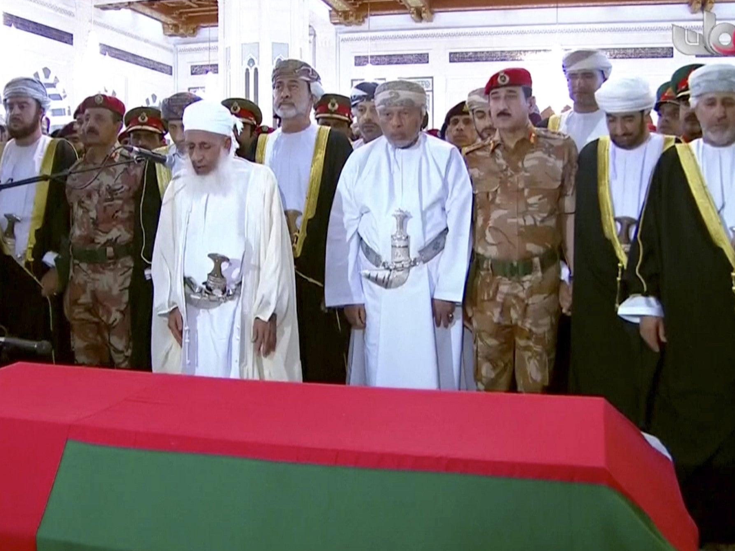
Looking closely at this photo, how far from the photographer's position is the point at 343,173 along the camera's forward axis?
10.0 ft

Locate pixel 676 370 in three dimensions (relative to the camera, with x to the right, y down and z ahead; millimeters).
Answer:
(989, 304, 2531)

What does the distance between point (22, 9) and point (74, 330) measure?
288 inches

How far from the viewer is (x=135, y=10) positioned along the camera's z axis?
11735 millimetres

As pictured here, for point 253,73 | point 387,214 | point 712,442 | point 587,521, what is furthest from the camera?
point 253,73

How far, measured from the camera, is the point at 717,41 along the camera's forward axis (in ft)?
34.4

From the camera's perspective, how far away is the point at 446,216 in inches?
115

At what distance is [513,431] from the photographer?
1.29 meters

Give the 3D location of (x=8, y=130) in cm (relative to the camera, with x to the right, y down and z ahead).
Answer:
(-168, -68, 368)

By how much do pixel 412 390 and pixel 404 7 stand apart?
36.1 ft

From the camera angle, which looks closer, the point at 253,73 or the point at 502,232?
the point at 502,232

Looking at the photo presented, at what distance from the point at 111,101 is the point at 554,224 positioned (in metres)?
1.90

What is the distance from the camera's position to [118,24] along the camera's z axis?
11389 millimetres

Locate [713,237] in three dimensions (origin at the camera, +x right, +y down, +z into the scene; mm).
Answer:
(1073, -119, 2453)

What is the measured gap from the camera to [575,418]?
1.38 metres

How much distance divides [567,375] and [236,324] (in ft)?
4.47

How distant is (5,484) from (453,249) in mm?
1875

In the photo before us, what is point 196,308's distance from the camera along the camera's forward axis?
2740 mm

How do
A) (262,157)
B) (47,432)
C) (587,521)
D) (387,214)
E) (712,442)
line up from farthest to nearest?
(262,157) → (387,214) → (712,442) → (47,432) → (587,521)

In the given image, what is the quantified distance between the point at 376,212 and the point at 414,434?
176 cm

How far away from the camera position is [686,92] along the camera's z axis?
329 centimetres

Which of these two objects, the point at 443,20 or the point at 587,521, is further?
the point at 443,20

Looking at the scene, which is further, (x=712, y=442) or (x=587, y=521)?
(x=712, y=442)
